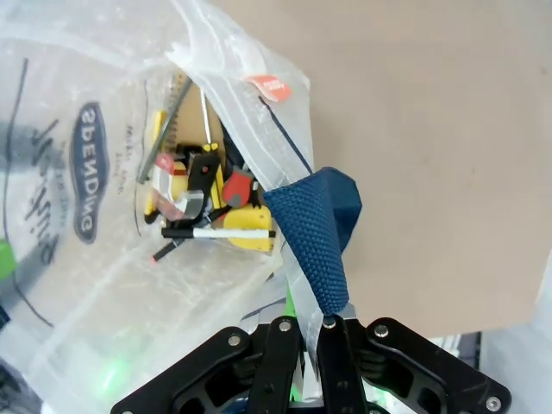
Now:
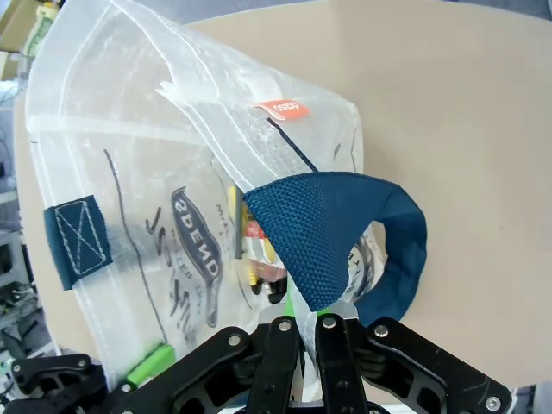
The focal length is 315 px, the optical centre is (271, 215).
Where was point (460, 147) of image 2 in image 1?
[381, 77]
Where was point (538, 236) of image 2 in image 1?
[465, 170]
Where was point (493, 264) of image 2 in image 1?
[417, 193]
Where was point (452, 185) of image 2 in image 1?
[372, 112]
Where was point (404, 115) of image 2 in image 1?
[326, 45]
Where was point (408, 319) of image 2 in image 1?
hidden
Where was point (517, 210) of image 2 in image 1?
[441, 142]
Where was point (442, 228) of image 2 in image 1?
[361, 154]
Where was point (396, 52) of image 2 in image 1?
out of view
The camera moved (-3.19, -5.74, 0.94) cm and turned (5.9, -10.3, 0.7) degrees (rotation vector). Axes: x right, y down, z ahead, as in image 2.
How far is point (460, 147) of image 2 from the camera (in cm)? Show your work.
Same point in image 1: (381, 77)
Lens distortion: too large to triangulate
Depth ~ 33.8 cm
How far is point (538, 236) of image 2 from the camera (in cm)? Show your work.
Same point in image 1: (465, 170)
Lens distortion: too large to triangulate
Depth ~ 31.4 cm
